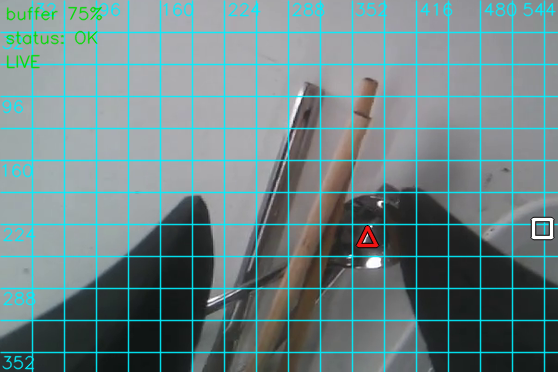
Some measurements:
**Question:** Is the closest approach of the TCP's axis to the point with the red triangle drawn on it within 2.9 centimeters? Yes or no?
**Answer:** No.

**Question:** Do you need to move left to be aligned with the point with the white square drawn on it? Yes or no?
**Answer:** No.

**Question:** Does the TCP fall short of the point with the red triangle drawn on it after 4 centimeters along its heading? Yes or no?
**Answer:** Yes.

